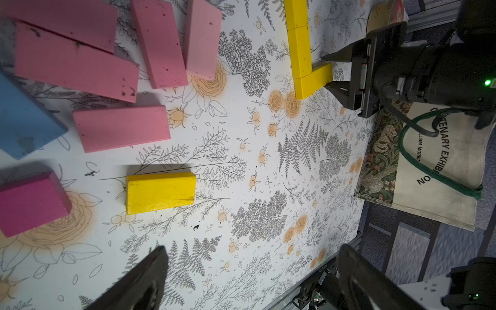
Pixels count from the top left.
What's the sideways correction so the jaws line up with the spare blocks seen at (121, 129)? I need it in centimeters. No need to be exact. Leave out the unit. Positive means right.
-10
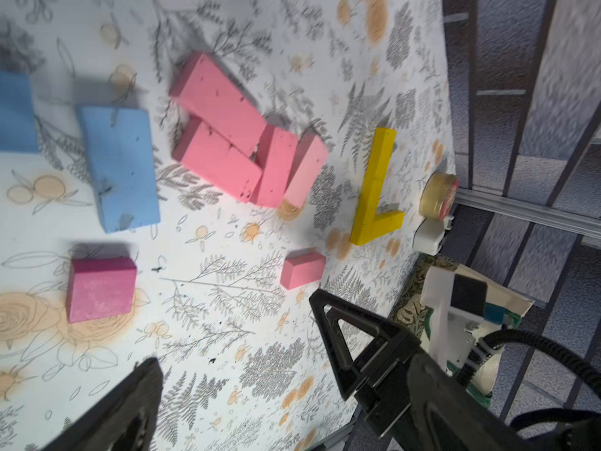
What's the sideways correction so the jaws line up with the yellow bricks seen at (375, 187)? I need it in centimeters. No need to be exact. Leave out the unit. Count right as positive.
13
